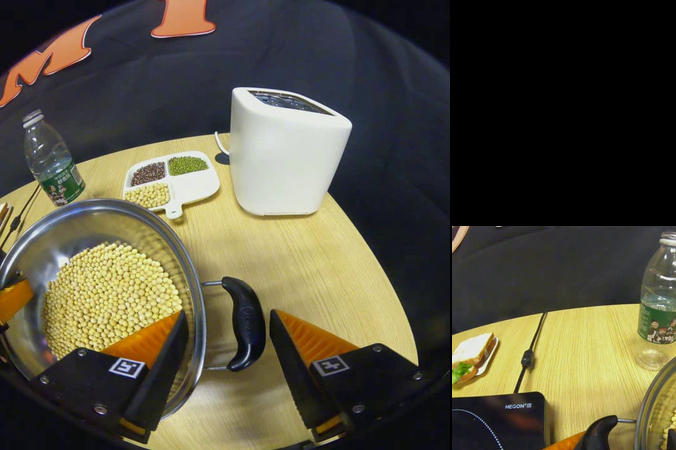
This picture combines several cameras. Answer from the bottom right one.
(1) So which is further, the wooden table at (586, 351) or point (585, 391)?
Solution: wooden table at (586, 351)
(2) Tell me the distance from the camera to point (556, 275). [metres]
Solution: 0.451
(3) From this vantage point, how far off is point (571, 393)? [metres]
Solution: 0.212
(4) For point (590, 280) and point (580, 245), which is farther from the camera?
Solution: point (590, 280)
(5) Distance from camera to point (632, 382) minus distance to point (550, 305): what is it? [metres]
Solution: -0.309
